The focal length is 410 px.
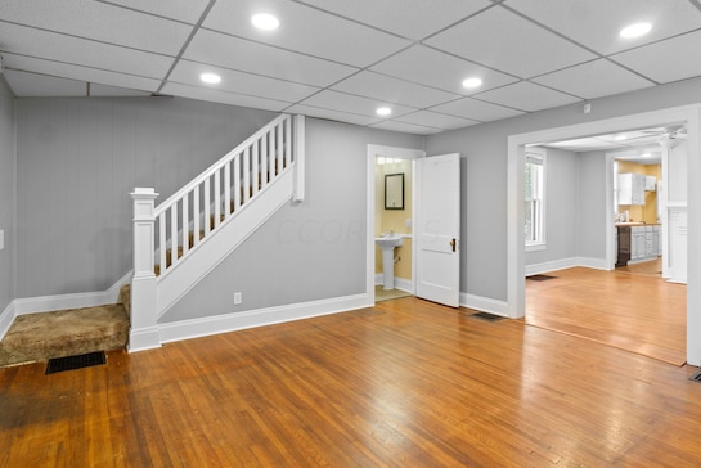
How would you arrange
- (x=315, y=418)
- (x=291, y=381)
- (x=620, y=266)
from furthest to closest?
(x=620, y=266)
(x=291, y=381)
(x=315, y=418)

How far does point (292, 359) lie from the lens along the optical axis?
3644 millimetres

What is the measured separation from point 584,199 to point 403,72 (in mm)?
7361

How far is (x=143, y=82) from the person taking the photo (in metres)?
3.70

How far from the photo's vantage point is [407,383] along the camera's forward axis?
3.10m

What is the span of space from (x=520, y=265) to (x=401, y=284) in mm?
2248

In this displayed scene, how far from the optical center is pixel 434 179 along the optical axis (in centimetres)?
573

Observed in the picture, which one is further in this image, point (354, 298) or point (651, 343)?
point (354, 298)

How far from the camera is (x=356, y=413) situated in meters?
2.65

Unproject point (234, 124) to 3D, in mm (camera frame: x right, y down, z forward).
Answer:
(-1482, -1413, 5266)

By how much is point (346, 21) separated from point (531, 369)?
117 inches

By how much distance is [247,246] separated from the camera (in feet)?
15.2

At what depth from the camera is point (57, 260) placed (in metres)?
4.47

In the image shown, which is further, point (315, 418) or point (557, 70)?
point (557, 70)

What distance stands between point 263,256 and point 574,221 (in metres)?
7.45

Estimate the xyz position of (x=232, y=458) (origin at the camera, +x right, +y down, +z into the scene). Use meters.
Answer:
(-0.63, 1.19, 2.19)

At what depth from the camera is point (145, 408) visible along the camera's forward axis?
2.75 metres

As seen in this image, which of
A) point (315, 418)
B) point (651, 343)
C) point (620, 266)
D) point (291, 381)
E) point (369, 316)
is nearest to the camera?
point (315, 418)

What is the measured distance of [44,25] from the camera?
2.55m

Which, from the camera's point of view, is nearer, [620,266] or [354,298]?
[354,298]

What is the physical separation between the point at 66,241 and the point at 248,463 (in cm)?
365

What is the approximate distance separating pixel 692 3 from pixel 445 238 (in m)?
3.68

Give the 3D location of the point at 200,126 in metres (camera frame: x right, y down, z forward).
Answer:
(-1.86, -1.33, 5.08)
